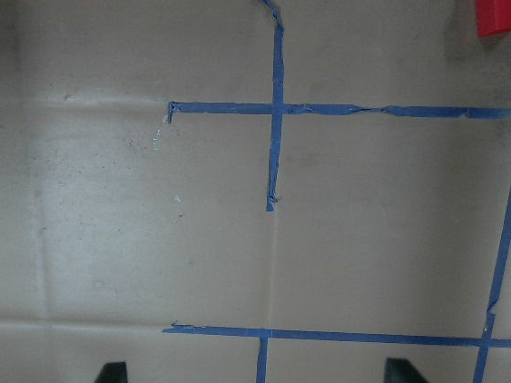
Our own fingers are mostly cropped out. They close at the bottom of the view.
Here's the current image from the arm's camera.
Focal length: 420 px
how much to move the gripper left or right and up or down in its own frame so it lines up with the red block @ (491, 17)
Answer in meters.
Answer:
Move the gripper 0.218 meters right and 0.206 meters up.
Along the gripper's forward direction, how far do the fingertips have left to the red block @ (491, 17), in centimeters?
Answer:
Close to 22.3 centimeters.
